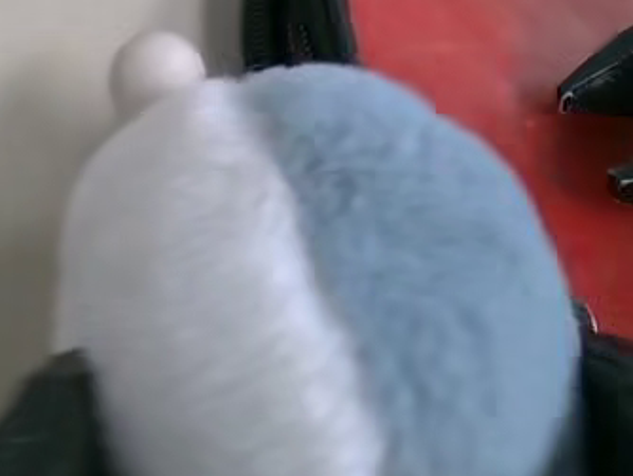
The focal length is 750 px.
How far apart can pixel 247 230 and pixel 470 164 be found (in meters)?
0.027

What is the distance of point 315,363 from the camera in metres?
0.069

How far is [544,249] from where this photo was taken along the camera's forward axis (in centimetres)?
8.7

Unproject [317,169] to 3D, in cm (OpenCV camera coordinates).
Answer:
(0.0, -0.7, 8.0)

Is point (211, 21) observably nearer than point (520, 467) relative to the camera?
No

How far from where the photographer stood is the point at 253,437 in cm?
6.7

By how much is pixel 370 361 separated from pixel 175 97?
42mm

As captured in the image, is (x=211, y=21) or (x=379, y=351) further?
(x=211, y=21)

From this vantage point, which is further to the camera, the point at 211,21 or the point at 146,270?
the point at 211,21

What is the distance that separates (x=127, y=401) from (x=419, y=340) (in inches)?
1.16

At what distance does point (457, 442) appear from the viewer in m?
0.069

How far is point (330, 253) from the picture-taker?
0.246 feet

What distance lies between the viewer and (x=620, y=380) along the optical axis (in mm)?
79

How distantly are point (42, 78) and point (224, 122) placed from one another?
0.217 ft

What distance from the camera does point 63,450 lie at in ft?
0.221

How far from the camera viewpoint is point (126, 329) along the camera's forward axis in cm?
7.6

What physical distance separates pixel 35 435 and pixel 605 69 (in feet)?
0.508

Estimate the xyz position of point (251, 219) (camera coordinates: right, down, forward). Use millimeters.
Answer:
(-7, -2, 76)

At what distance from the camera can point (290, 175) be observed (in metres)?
0.079

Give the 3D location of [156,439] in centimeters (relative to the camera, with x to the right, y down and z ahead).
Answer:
(-1.6, 2.0, 7.1)
